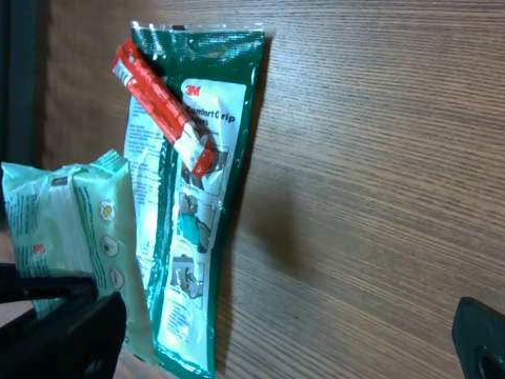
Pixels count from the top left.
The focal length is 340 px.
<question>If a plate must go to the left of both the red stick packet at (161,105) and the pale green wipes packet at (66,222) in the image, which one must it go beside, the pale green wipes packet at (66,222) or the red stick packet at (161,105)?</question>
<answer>the pale green wipes packet</answer>
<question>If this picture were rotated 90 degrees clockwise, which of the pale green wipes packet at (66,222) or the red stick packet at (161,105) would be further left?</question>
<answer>the pale green wipes packet</answer>
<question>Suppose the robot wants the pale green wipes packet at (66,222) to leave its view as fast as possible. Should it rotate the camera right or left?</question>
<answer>right</answer>
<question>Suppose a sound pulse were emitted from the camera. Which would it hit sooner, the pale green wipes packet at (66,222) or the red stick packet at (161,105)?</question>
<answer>the pale green wipes packet</answer>
